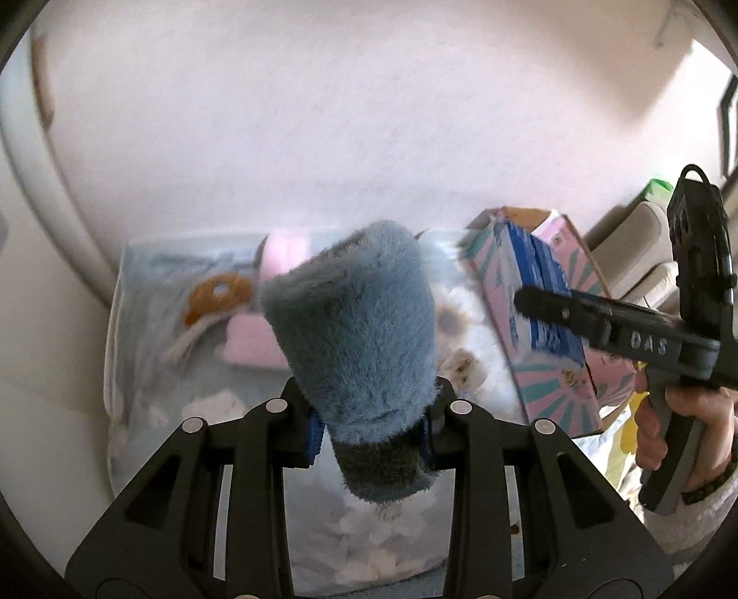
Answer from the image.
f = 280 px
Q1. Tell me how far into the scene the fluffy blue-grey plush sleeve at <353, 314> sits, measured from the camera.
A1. ~66 mm

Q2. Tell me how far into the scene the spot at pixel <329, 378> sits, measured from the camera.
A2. ~72 mm

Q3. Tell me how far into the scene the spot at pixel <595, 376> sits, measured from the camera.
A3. ~339 mm

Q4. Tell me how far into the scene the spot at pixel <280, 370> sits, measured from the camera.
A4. ~272 mm

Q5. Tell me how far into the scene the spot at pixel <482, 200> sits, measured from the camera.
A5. ~355 mm

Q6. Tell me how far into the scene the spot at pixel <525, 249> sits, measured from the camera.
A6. ~315 mm

